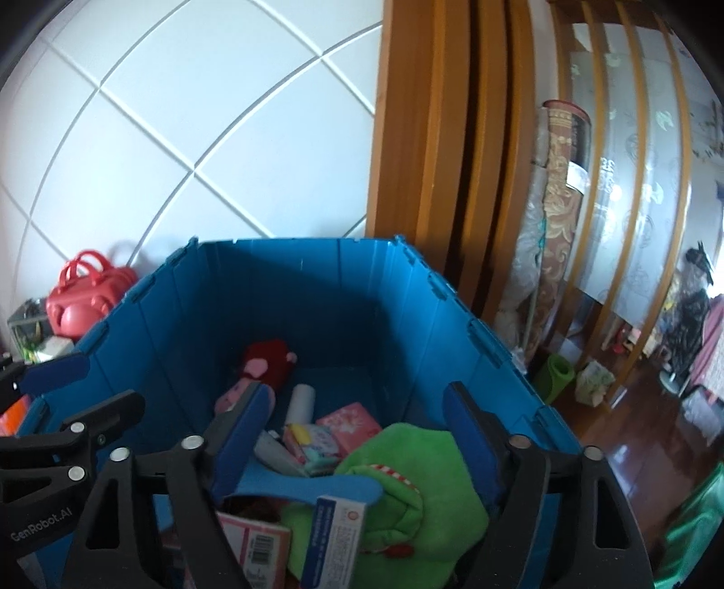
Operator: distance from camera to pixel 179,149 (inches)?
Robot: 18.9
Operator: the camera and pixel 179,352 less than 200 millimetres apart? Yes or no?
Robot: No.
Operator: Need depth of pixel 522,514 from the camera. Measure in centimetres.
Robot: 4.3
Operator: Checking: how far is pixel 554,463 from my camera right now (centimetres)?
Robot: 6.1
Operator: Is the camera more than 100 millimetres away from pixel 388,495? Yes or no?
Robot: Yes.
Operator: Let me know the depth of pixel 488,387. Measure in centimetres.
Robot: 21.5
